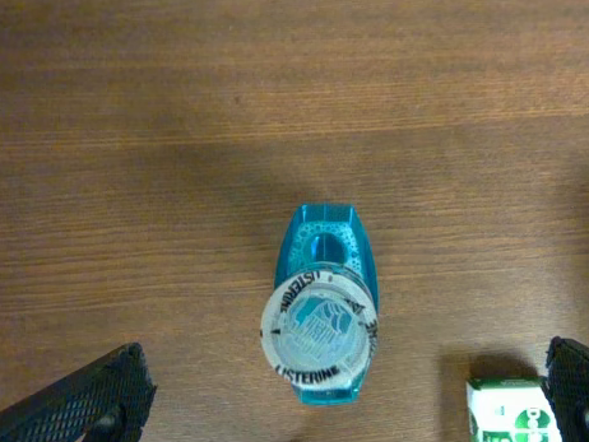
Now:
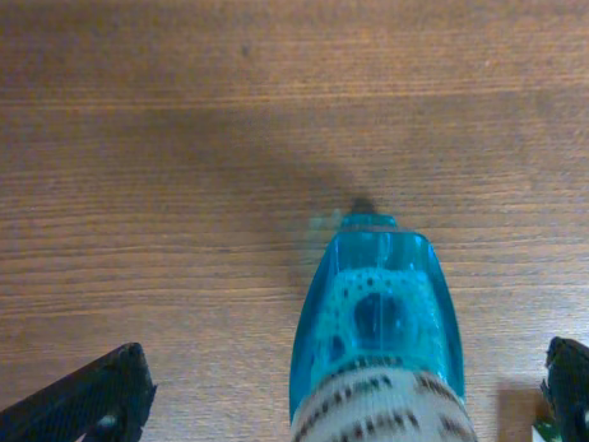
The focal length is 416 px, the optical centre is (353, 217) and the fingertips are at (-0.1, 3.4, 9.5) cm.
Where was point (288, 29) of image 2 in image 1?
[270, 84]
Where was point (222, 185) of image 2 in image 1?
[220, 201]
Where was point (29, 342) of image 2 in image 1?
[63, 331]
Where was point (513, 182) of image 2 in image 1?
[441, 193]
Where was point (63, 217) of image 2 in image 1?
[94, 229]
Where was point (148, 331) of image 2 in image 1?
[161, 318]
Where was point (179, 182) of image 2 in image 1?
[186, 200]
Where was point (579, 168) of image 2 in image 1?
[490, 181]
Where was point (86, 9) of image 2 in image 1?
[116, 72]
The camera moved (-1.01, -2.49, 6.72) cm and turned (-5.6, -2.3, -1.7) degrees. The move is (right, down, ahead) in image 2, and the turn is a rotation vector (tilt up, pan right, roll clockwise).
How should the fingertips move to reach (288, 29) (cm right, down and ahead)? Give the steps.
Match in image 1: (270, 84)
Lens distortion: small
With the camera's turn undone = (270, 84) rotated by (5.6, 2.3, 1.7) degrees = (289, 36)
Disparity in y = 36 − 29 = 7 px, too small to triangulate
Depth ≈ 21.7 cm
Right of the camera = (x − centre x) × depth ÷ focal length = (288 − 353) × 21.7 ÷ 416 = -3.4 cm
Down from the camera = (y − centre y) × depth ÷ focal length = (29 − 217) × 21.7 ÷ 416 = -9.8 cm
Offset = (right, down, depth) − fingertips = (-3.4, -9.8, 21.7) − (-0.1, 3.4, 9.5) = (-3.3, -13.2, 12.2) cm
Between the fingers? no
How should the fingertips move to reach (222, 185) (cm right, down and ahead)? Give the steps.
Match in image 1: (220, 201)
Lens distortion: small
With the camera's turn undone = (220, 201) rotated by (5.6, 2.3, 1.7) degrees = (238, 157)
Disparity in y = 157 − 185 = -28 px
Pixels from centre = 157 − 217 = -60 px
Depth = (focal length × move down − pixels from centre × move ahead) ÷ disparity = (416 × (-2.49) − (-60) × 6.72) ÷ (-28) = (-1035.84 − (-403.2)) ÷ (-28) = -632.64 ÷ (-28) = 22.6 cm
Right of the camera = (x − centre x) × depth ÷ focal length = (222 − 353) × 22.6 ÷ 416 = -7.1 cm
Down from the camera = (y − centre y) × depth ÷ focal length = (185 − 217) × 22.6 ÷ 416 = -1.7 cm
Offset = (right, down, depth) − fingertips = (-7.1, -1.7, 22.6) − (-0.1, 3.4, 9.5) = (-7.0, -5.1, 13.1) cm
Between the fingers? no
